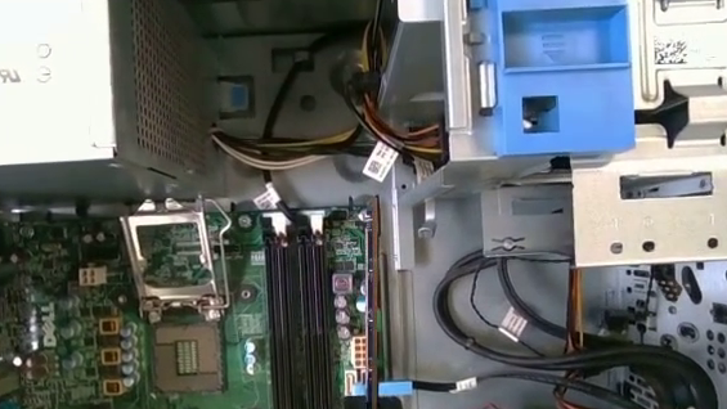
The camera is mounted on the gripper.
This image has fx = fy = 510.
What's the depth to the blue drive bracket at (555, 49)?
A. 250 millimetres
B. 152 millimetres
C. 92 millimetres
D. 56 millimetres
B
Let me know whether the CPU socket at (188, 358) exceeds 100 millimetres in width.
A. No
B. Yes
A
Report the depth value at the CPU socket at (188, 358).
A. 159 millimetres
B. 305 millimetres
B
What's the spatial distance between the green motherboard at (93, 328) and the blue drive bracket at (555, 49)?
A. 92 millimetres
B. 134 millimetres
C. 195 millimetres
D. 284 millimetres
D
